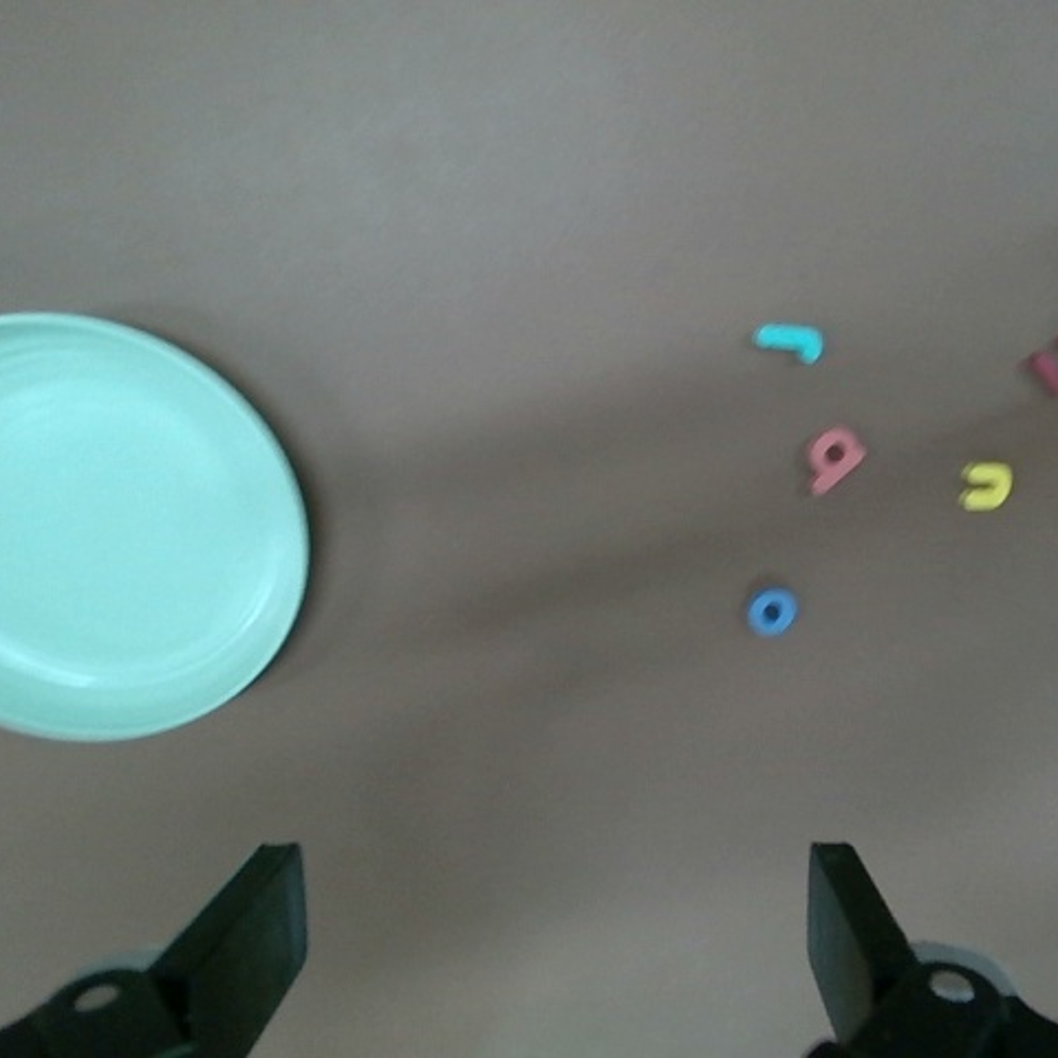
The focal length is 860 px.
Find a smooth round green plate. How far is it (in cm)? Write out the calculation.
Position in the image: (104, 523)
Opposite edges: (104, 322), (104, 739)
Apparent size = 739 - 322 = 417 px
Actual size ≈ 19.6 cm
Distance = focal length · actual size / apparent size = 860 · 19.6 / 417 = 40.4 cm
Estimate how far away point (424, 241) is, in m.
0.390
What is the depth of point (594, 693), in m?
0.465
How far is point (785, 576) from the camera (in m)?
0.462
